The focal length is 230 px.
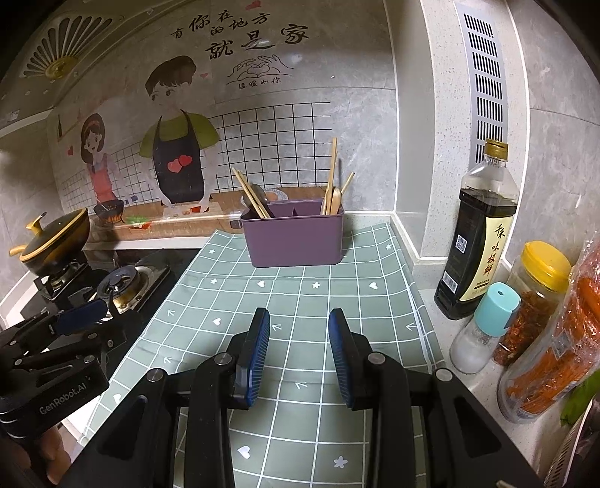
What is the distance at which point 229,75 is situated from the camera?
386 mm

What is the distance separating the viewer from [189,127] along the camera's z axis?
46.1 centimetres

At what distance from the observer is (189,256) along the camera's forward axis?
0.519 metres

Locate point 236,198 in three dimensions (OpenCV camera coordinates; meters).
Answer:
(-0.156, -0.141, 0.552)

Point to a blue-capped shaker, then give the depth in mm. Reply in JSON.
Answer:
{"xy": [482, 330], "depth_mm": 187}

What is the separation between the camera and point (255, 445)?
179mm

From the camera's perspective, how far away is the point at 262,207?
45.7cm

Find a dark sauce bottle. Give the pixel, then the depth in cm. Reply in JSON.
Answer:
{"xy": [478, 240], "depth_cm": 22.4}

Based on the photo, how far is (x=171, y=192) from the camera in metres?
0.564

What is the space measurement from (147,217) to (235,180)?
1.144ft

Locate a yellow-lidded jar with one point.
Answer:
(534, 297)

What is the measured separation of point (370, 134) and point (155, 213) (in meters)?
0.637

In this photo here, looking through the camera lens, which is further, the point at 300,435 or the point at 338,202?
the point at 338,202

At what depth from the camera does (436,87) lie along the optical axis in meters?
0.208

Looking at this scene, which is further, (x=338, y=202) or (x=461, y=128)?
(x=338, y=202)

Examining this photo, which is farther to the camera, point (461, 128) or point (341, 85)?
point (341, 85)

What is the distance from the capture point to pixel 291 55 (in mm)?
352

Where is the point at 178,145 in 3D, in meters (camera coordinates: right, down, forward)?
(-0.308, -0.281, 0.487)

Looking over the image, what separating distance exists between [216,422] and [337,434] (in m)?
0.211

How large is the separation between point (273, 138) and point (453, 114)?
1.206 feet
